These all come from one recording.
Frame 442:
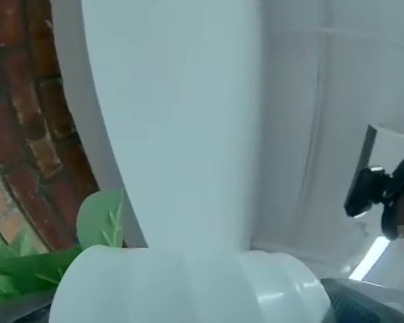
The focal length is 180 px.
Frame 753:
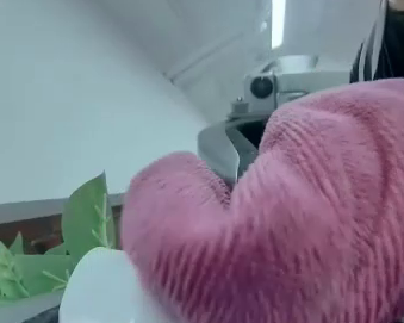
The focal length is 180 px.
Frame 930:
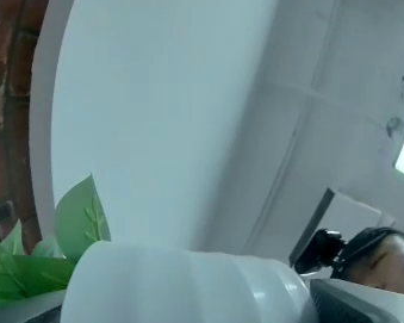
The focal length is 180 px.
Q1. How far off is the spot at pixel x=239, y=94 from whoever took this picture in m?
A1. Estimated at 1.14 metres.

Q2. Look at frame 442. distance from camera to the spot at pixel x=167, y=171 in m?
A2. Looks like 0.42 metres.

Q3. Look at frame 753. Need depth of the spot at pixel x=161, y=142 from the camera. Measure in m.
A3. Somewhere near 1.02 metres.

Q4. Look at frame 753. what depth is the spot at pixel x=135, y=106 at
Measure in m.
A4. That's 0.96 metres.

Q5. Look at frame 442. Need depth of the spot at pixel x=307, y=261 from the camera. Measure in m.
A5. Depth: 1.75 metres.

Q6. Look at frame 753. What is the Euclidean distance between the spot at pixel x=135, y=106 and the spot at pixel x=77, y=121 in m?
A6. approx 0.51 metres

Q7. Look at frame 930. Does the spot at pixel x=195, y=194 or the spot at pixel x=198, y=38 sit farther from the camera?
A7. The spot at pixel x=195, y=194 sits farther back.

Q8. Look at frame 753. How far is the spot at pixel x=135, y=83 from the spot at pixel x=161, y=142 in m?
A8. Looks like 0.48 metres.

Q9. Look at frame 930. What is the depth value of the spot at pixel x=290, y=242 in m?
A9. Looks like 1.81 metres.

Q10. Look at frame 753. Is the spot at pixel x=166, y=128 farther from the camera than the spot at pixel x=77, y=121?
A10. yep

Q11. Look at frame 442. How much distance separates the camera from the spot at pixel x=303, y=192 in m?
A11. It's 1.90 metres away.

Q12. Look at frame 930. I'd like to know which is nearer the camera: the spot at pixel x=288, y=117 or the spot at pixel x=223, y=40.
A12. Looks like the spot at pixel x=223, y=40.

